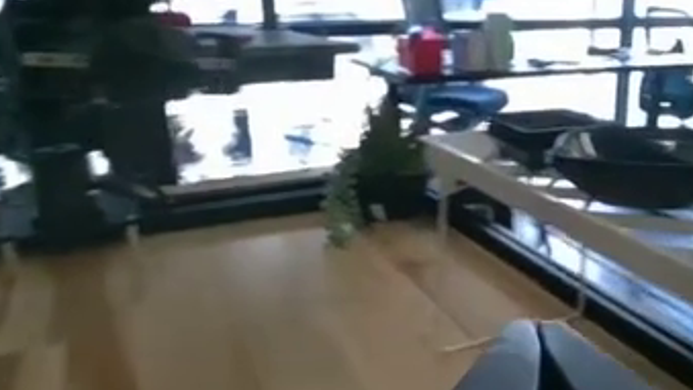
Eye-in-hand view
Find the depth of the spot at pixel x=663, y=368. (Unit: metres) ~0.418 m
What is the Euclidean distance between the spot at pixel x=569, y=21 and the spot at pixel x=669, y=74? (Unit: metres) ~0.718 m
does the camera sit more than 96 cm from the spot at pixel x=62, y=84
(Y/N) N
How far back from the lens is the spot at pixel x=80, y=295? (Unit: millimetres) ~614 mm
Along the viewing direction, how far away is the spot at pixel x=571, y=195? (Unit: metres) ~0.309 m
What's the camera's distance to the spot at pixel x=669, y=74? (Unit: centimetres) ~341.2 cm
